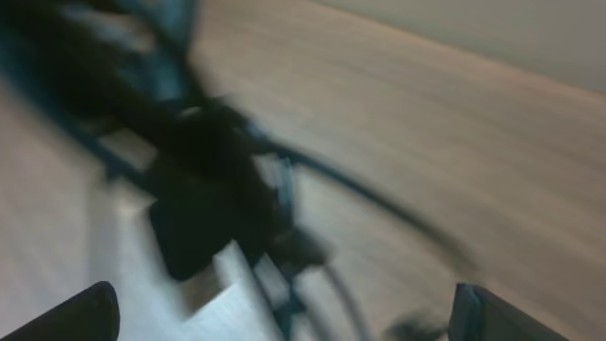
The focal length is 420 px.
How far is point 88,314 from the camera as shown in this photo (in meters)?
0.080

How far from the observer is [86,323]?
0.079 metres

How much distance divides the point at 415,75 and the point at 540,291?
0.247 m

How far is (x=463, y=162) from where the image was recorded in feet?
1.156

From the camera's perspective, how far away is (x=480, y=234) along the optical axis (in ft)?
1.006

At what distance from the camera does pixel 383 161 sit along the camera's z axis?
0.365m

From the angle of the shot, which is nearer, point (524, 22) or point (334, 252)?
point (334, 252)

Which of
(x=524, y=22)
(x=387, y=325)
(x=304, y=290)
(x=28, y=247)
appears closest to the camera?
(x=387, y=325)

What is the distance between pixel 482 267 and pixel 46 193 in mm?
388

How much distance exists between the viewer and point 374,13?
1.738 ft

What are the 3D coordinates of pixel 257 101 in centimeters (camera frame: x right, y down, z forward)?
(-5.0, -7.5, 44.8)

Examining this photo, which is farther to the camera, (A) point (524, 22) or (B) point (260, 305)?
(A) point (524, 22)

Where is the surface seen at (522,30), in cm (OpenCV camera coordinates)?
(21.9, -14.0, 41.1)

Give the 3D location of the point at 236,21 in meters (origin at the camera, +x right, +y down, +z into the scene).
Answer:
(-0.095, -0.213, 0.579)

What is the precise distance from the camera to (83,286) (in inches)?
12.53

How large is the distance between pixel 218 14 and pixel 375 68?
275mm

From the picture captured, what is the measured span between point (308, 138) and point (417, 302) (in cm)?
18.2

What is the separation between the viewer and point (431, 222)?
1.044ft

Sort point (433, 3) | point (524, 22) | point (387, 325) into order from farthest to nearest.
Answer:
point (433, 3)
point (524, 22)
point (387, 325)

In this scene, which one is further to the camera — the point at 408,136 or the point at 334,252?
the point at 408,136

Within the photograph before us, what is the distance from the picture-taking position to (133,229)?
13.77 inches

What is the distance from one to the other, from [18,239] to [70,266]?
70 mm

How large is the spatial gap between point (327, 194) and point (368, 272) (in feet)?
0.255
